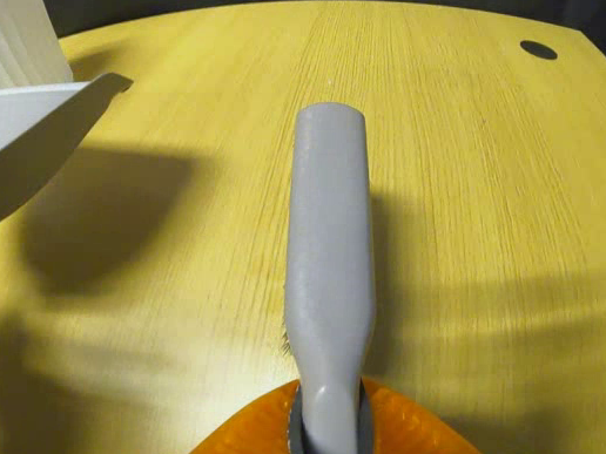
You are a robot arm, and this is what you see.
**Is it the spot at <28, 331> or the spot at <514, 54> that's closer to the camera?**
The spot at <28, 331>.

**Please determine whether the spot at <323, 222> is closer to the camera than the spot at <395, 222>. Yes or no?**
Yes.

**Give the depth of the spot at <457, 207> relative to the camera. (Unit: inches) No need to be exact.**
~9 in.

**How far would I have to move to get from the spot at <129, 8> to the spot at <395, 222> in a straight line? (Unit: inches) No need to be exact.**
~22 in.

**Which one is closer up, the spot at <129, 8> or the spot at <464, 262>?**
The spot at <464, 262>.

